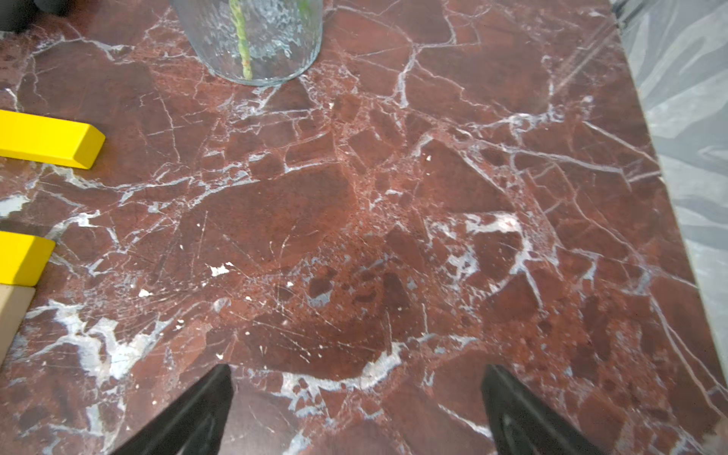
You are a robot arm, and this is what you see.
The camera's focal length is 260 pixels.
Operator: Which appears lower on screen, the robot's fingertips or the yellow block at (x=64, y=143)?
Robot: the robot's fingertips
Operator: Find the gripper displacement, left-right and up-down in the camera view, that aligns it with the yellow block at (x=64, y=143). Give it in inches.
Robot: 8.6 inches left, 2.2 inches up
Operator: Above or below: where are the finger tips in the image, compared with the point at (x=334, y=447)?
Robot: above
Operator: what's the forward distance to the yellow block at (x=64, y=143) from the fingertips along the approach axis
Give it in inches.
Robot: 5.2 inches
